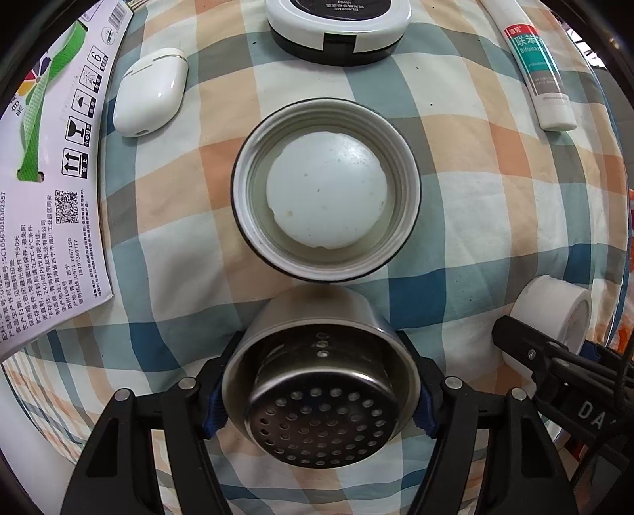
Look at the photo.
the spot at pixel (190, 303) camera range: 0.11 m
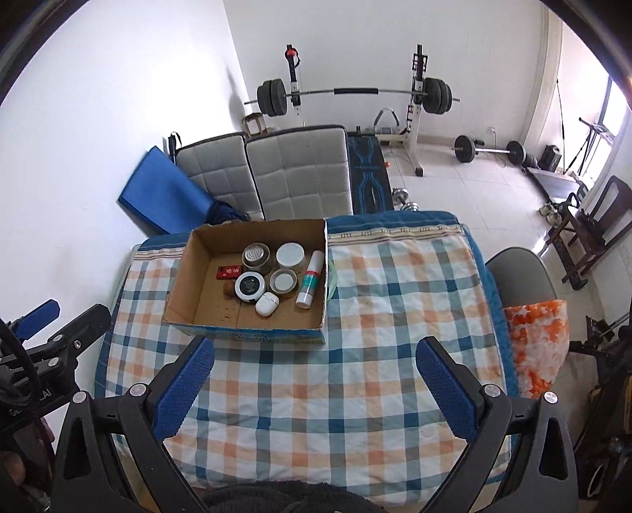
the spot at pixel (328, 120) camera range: 1.91 m
